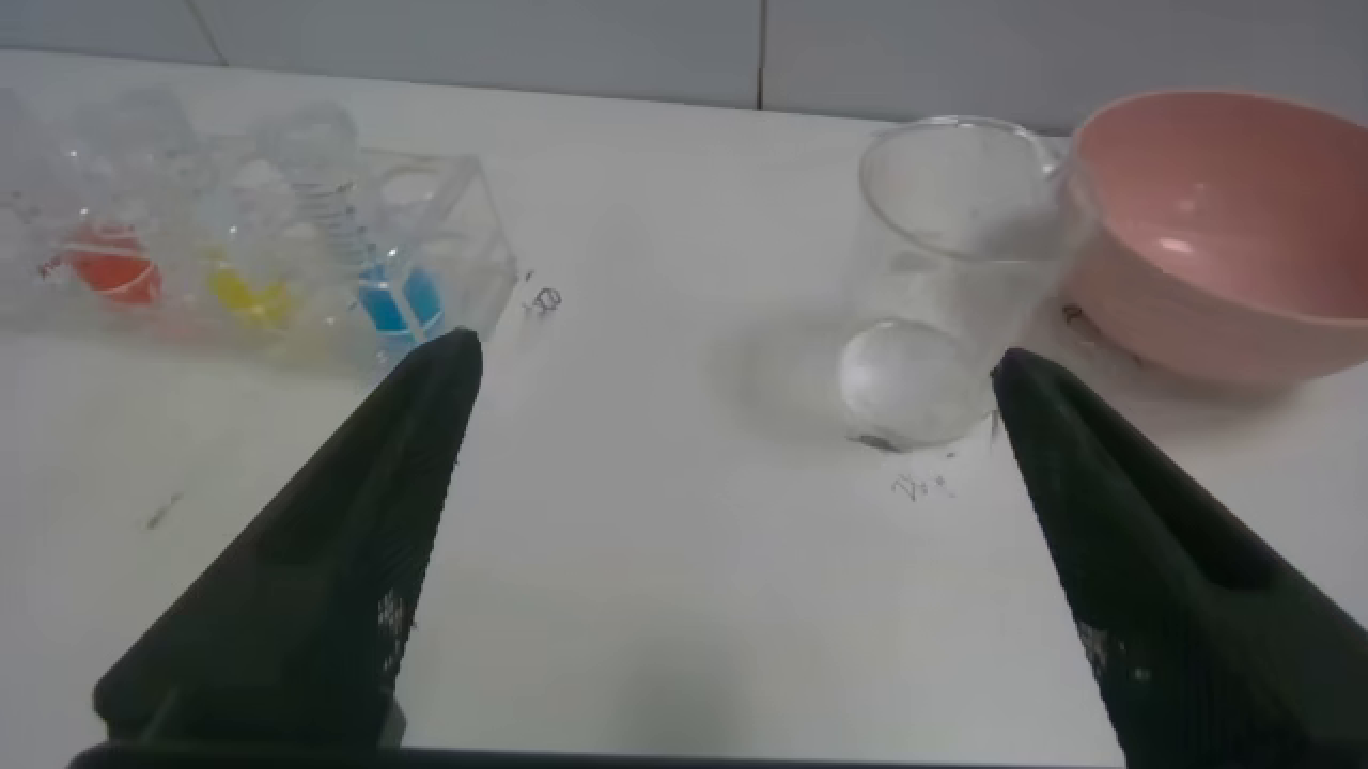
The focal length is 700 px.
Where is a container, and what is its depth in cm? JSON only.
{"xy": [945, 268], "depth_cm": 22.6}
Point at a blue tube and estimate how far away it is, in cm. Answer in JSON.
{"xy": [381, 255], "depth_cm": 26.9}
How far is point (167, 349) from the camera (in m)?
0.33
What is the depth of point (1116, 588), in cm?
8.6
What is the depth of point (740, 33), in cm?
41.5
